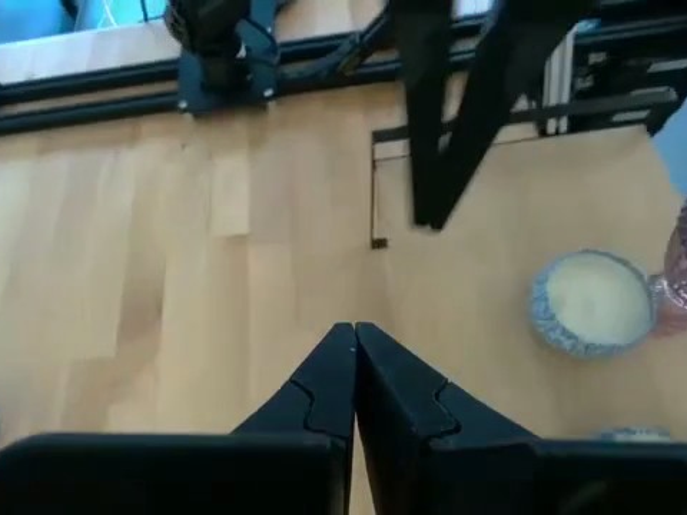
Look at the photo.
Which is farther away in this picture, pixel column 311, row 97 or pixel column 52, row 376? Pixel column 311, row 97.
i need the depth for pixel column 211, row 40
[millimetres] 489 millimeters.
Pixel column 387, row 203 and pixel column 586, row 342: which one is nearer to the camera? Pixel column 586, row 342.
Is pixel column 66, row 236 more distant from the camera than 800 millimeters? No.
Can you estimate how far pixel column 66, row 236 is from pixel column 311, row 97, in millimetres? 338 millimeters.
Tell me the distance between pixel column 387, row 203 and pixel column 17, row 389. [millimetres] 415 millimeters.
